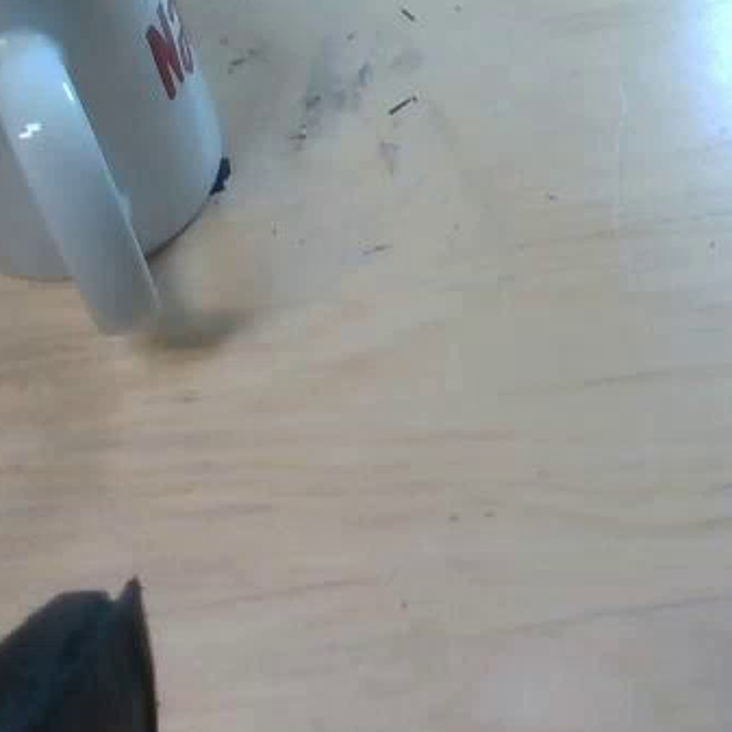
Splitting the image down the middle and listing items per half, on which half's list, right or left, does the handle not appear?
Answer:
Right
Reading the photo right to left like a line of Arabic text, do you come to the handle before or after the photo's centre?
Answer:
After
